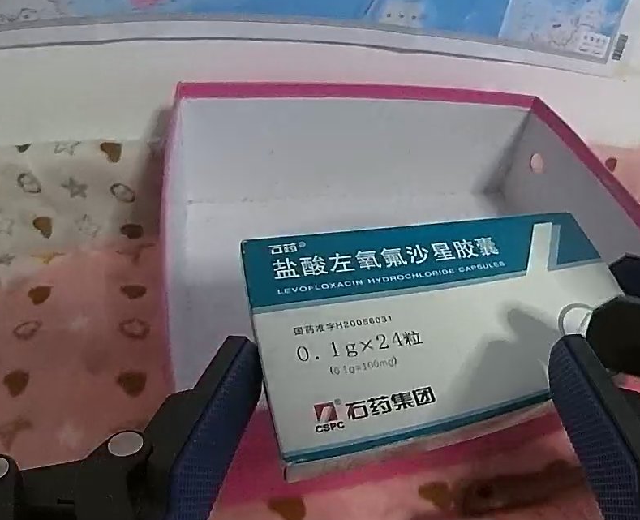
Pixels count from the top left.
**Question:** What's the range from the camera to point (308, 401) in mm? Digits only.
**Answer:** 111

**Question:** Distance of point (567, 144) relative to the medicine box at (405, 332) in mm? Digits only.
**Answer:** 302

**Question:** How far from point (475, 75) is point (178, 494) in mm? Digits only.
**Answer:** 403

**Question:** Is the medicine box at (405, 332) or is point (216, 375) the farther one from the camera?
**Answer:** medicine box at (405, 332)

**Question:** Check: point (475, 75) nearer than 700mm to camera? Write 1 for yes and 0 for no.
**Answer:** 1

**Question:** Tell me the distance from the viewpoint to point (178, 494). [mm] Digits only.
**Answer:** 72

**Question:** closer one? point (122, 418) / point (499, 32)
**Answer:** point (122, 418)

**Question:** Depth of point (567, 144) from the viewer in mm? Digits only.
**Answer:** 348

